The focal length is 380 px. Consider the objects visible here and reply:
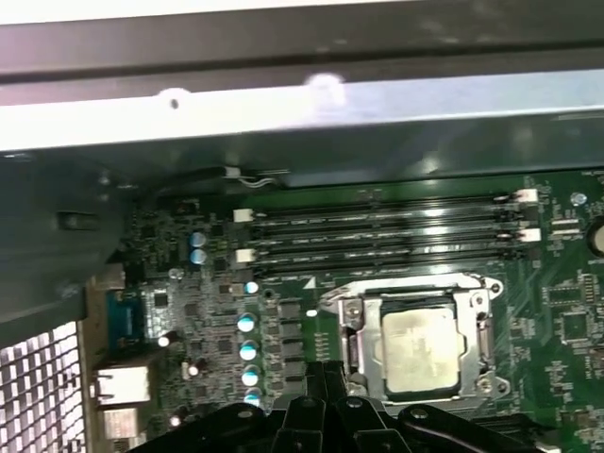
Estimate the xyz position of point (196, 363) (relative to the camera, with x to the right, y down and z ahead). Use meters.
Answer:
(-0.055, 0.070, 0.197)

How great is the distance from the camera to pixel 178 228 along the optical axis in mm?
207

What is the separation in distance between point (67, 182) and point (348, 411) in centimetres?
11.0

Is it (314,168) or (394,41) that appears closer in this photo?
(394,41)

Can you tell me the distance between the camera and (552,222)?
0.212m

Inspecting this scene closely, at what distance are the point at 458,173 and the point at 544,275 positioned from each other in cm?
8.0

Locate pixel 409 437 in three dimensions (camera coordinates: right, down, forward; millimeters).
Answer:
(30, 56, 102)

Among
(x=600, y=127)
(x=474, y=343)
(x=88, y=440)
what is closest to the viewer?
(x=600, y=127)

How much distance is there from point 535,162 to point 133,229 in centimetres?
21.5

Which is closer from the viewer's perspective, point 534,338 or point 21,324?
point 21,324

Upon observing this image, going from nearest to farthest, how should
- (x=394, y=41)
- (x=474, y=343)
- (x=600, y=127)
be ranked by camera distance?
(x=394, y=41)
(x=600, y=127)
(x=474, y=343)

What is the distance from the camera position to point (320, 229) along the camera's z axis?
0.207m

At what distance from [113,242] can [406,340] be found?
15.2 centimetres

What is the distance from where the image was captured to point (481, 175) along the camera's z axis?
0.202 m

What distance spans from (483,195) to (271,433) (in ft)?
0.560

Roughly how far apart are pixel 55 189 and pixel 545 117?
0.410ft

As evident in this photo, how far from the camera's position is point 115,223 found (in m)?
0.154

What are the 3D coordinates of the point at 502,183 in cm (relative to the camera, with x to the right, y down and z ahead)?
(11.4, -2.7, 20.9)

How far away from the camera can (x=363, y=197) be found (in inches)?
8.19

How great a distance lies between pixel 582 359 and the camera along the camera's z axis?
21.1 centimetres

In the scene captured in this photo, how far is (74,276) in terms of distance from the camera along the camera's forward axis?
13.5 centimetres

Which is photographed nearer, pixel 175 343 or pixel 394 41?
pixel 394 41

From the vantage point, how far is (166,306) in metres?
0.206
